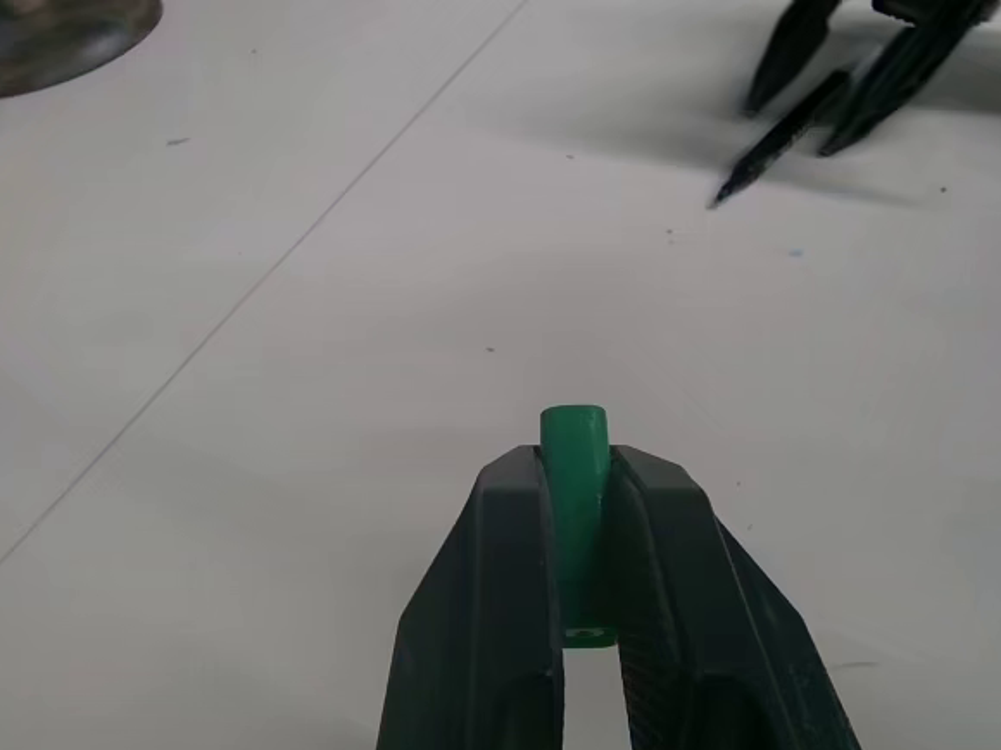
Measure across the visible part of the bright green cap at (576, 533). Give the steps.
Physical size ≈ 3.2 cm
Opposite edges: (574, 405), (579, 647)
Size in the image = √((579 − 574)² + (647 − 405)²) = 242 px
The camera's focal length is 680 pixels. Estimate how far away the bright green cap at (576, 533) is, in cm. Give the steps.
Distance from the camera = focal length × physical size / size in the image = 680 × 3.2 / 242 = 9.0 cm
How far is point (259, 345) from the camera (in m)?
0.268
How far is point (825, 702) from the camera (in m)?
0.061
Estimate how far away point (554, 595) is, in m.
0.066
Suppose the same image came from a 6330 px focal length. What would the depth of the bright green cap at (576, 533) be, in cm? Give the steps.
Distance from the camera = focal length × physical size / size in the image = 6330 × 3.2 / 242 = 83.7 cm
